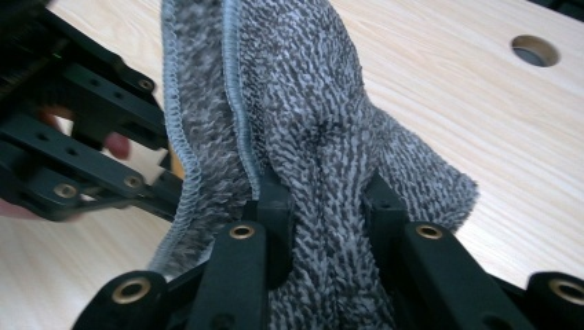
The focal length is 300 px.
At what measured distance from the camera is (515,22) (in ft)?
1.138

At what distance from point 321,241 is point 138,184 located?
8.4 centimetres

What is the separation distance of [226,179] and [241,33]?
0.047 metres

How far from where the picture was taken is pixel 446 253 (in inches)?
2.50

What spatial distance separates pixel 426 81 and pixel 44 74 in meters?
0.297

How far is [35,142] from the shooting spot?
0.103 metres

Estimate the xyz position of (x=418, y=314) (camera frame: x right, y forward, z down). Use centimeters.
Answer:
(2.7, 6.4, 3.2)

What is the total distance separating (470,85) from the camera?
29.7 centimetres

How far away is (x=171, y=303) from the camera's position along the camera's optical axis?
0.063 metres

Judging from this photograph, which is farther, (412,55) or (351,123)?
(412,55)

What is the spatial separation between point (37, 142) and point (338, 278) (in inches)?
4.34

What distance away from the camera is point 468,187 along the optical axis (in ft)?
0.389

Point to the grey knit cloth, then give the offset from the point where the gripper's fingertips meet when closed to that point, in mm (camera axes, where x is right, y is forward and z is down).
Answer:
(310, 138), offset (-3, -28, -14)

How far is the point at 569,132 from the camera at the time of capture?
0.273 meters

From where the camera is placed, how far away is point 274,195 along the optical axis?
8.0 cm

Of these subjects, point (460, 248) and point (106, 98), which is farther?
point (106, 98)

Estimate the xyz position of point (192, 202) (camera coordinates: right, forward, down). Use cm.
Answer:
(-3.5, 10.5, 1.3)

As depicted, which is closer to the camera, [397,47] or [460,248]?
[460,248]
